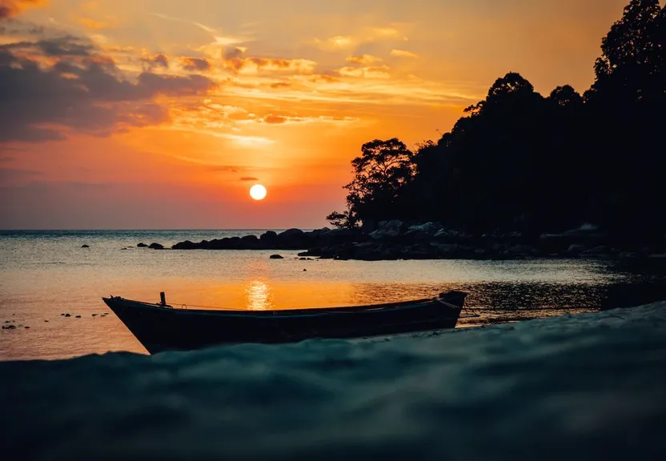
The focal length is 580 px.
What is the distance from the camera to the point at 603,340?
538cm

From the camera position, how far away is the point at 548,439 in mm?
3457

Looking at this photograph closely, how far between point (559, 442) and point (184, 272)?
4845cm

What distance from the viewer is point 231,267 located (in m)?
55.7

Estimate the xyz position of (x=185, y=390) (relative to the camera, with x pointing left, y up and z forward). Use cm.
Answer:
(112, -122, 442)

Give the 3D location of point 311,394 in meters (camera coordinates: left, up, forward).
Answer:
(0.16, -1.23, 4.34)

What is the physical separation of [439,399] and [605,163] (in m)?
63.8

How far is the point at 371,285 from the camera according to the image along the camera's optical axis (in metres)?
37.5

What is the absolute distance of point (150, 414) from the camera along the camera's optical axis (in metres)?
3.94

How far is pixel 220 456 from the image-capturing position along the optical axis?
3393 millimetres

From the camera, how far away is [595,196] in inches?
2584

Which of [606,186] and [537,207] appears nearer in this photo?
[606,186]

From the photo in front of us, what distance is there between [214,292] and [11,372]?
3112 centimetres

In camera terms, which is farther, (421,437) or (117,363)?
(117,363)

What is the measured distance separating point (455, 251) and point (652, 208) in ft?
67.0

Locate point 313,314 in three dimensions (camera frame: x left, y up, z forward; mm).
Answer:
(562, -2421, 16625)

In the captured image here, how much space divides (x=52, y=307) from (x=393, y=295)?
55.6ft

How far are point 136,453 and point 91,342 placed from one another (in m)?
16.4

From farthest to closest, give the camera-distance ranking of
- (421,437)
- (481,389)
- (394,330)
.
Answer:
1. (394,330)
2. (481,389)
3. (421,437)

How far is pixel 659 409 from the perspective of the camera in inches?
143

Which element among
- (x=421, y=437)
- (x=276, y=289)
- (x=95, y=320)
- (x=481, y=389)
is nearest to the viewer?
(x=421, y=437)

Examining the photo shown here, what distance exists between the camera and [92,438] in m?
3.58

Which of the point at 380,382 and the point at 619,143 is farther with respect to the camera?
the point at 619,143
